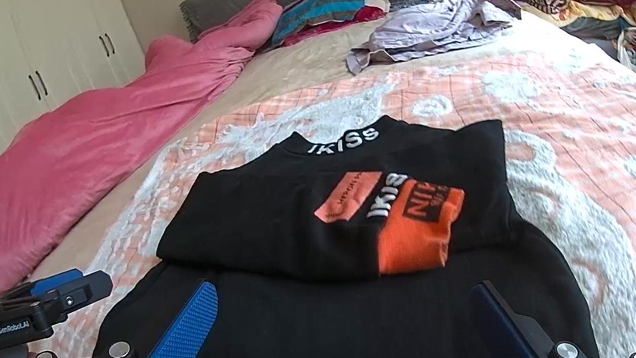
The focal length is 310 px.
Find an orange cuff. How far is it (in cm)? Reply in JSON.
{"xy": [417, 239], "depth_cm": 22.6}
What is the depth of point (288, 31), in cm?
159.2
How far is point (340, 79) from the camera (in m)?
0.66
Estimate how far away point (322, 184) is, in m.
0.32
